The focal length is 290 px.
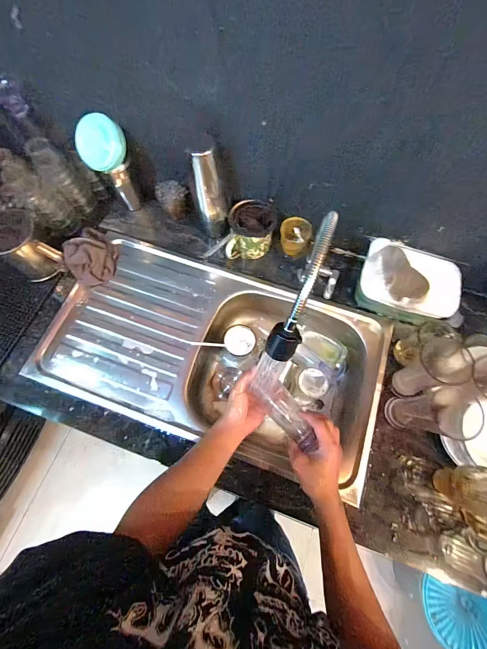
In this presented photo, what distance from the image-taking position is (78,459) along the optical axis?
144.9 centimetres

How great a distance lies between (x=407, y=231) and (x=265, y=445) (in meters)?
0.590

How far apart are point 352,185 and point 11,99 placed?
30.40 inches

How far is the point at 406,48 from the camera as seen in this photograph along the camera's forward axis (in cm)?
48.6

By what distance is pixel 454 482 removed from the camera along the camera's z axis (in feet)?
1.795

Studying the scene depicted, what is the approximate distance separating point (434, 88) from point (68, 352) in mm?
865

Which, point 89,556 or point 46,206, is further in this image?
point 46,206

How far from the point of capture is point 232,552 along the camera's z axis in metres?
0.334

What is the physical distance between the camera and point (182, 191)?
0.699m

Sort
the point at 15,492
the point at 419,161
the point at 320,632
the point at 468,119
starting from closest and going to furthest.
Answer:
the point at 320,632 < the point at 468,119 < the point at 419,161 < the point at 15,492

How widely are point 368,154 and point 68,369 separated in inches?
30.82

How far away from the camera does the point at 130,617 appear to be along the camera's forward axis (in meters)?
0.238

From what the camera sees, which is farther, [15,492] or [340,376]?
[15,492]

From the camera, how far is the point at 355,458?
0.582m

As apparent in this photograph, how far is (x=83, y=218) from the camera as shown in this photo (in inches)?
29.84

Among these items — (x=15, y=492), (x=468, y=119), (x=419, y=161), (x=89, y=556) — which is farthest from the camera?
(x=15, y=492)

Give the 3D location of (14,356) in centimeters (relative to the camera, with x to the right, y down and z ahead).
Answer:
(-52.0, 7.2, 66.6)

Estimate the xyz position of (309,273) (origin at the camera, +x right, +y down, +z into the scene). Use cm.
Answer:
(9.1, -7.0, 40.3)

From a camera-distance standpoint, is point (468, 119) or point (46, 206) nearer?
point (468, 119)

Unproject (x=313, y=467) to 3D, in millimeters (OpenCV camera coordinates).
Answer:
(112, 229, 470)

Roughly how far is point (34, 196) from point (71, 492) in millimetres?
1401

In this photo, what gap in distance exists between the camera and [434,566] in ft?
1.692

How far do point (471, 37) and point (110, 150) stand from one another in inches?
25.56
